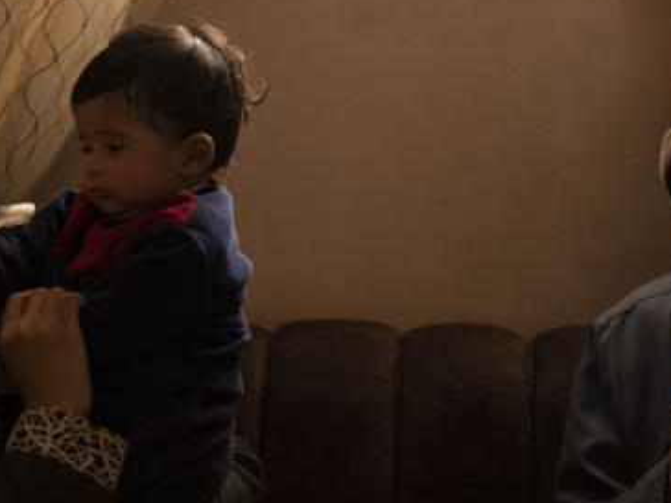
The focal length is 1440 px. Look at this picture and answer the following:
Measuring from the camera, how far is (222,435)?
1.48 metres

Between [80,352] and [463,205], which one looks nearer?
[80,352]

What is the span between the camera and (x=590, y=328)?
1817 millimetres

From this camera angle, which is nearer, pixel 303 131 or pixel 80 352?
pixel 80 352

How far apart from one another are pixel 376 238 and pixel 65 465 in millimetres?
1013

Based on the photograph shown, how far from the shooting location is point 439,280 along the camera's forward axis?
2.24 m

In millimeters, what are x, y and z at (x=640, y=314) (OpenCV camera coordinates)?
(370, 77, 1763)

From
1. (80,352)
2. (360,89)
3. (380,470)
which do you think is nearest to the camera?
(80,352)

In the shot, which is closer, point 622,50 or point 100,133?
point 100,133

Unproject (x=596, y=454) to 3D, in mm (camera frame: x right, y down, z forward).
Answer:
(308, 239, 1696)

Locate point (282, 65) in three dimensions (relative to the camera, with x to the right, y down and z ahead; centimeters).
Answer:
(-8, -28, 225)

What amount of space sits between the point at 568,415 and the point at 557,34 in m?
0.67

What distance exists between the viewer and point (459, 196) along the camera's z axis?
223cm

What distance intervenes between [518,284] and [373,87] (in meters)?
0.38

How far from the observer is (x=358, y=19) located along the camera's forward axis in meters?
2.24

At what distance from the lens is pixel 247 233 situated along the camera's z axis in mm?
2269

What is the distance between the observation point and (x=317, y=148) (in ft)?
7.37

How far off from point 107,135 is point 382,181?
0.85 metres

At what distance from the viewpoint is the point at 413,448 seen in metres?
1.92

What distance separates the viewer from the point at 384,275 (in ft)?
7.37

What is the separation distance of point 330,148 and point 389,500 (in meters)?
0.61

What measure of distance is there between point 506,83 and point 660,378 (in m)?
0.68

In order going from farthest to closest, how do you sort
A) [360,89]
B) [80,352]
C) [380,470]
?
[360,89] → [380,470] → [80,352]
